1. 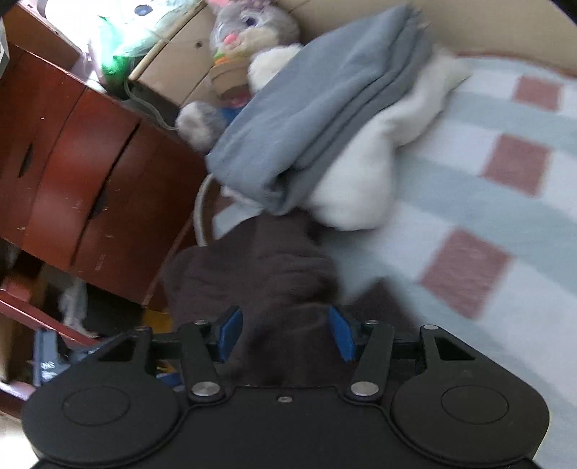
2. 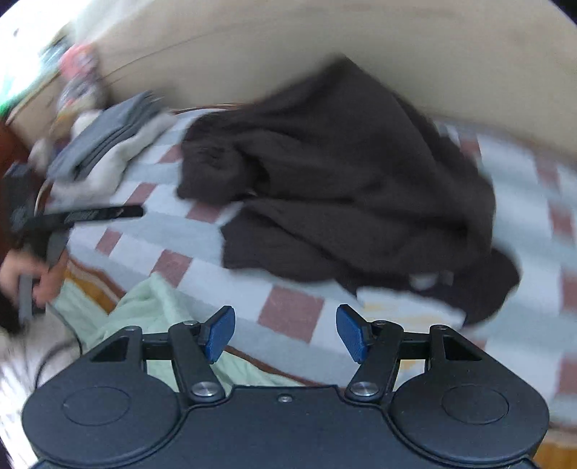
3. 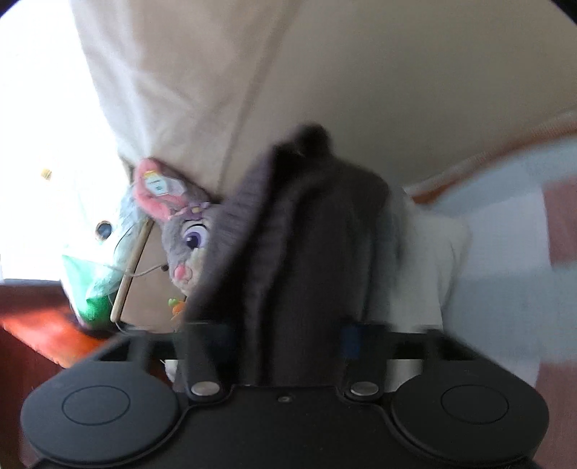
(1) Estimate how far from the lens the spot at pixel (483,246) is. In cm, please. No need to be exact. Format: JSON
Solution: {"estimate_cm": 20}
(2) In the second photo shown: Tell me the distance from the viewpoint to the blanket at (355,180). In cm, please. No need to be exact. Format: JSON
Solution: {"estimate_cm": 35}
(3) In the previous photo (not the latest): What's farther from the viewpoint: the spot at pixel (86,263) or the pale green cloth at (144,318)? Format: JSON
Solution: {"estimate": "spot at pixel (86,263)"}
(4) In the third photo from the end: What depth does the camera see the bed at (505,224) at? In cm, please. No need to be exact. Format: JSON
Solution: {"estimate_cm": 18}
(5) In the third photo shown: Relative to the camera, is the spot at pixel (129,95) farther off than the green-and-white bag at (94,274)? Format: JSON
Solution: {"estimate": false}
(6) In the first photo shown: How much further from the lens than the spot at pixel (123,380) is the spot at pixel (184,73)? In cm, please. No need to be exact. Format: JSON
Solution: {"estimate_cm": 46}
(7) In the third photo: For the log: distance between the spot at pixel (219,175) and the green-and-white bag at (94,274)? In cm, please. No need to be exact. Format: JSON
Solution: {"estimate_cm": 42}
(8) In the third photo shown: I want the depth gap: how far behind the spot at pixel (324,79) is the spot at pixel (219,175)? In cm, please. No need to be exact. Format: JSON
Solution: {"estimate_cm": 25}
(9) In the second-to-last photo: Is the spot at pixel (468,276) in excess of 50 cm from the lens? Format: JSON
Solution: {"estimate": false}
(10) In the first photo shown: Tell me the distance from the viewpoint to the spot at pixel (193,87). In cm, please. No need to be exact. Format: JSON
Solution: {"estimate_cm": 54}
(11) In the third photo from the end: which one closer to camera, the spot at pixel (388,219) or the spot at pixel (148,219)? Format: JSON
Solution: {"estimate": "spot at pixel (388,219)"}
